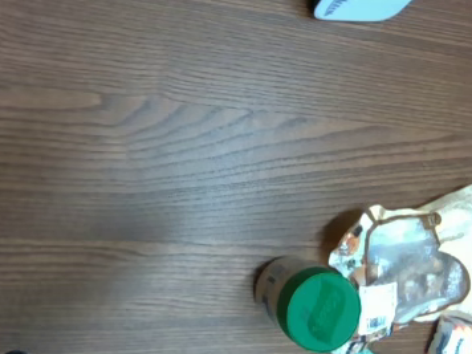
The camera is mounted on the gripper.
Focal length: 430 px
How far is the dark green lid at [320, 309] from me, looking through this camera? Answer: About 34 cm
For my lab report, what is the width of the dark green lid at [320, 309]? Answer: About 7 cm
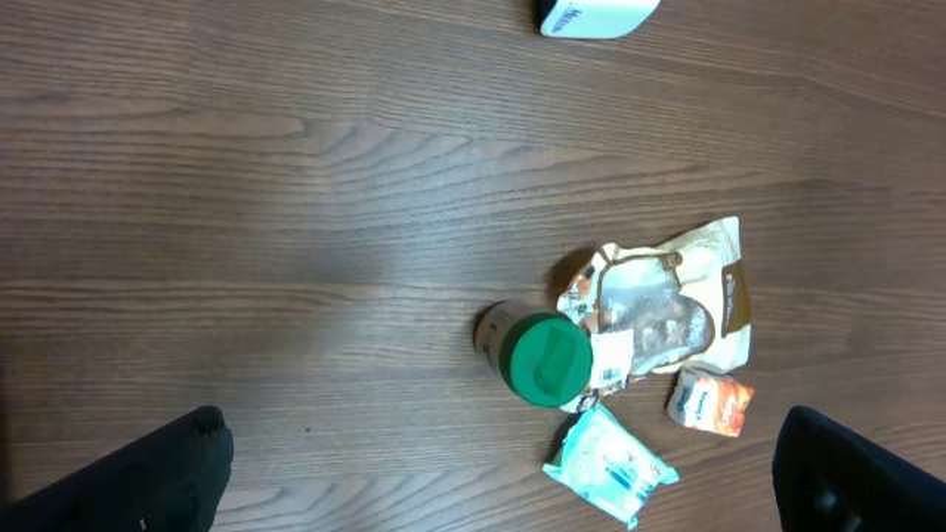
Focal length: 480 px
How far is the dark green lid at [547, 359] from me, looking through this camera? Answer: About 34 cm
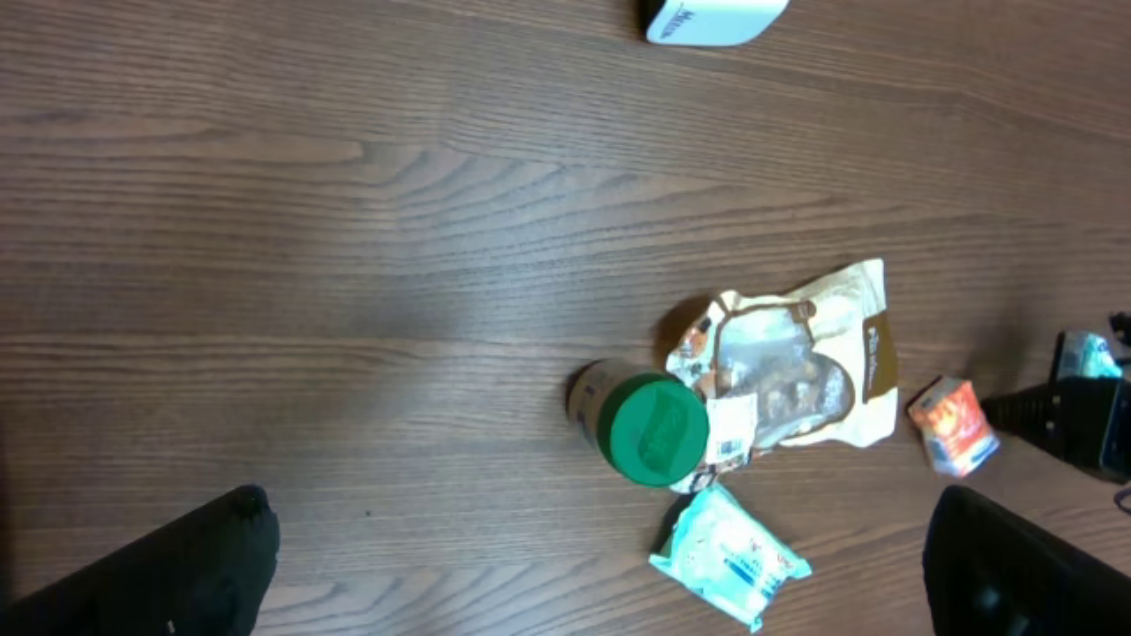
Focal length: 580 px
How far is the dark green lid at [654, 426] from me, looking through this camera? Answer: About 34 cm
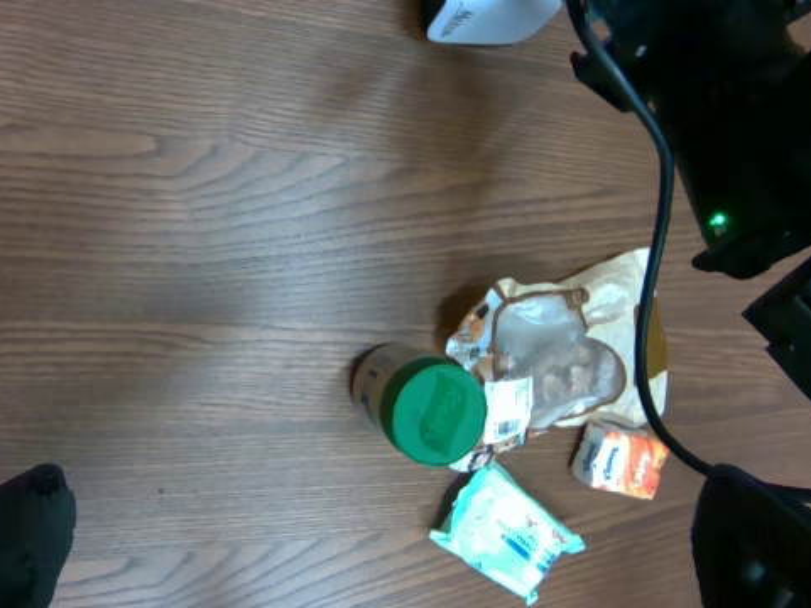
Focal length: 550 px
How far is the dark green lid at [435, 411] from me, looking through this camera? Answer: About 34 cm
